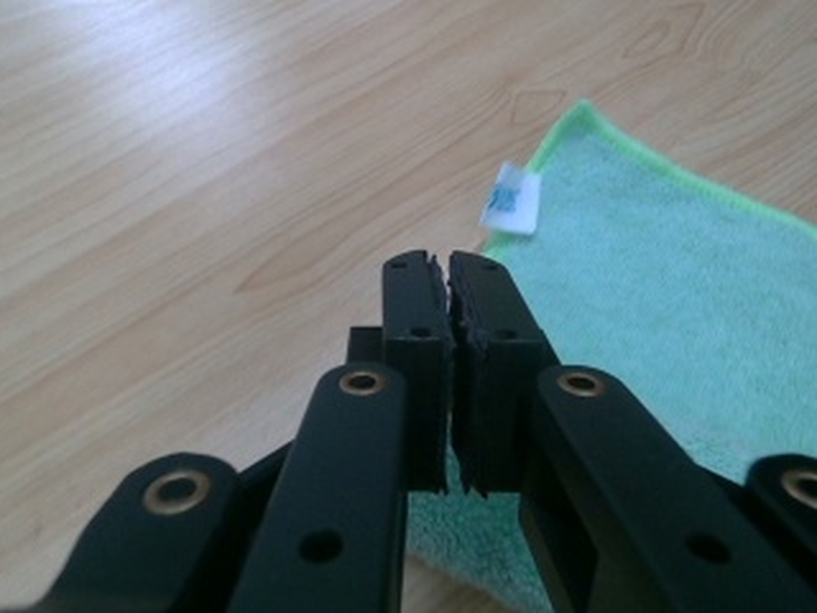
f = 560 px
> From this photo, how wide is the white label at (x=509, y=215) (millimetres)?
18 millimetres
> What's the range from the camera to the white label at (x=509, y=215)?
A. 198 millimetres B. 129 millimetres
A
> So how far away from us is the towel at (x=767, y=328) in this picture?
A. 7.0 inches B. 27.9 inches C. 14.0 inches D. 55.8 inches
A
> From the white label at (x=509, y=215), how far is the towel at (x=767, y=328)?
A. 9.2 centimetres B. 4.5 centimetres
A
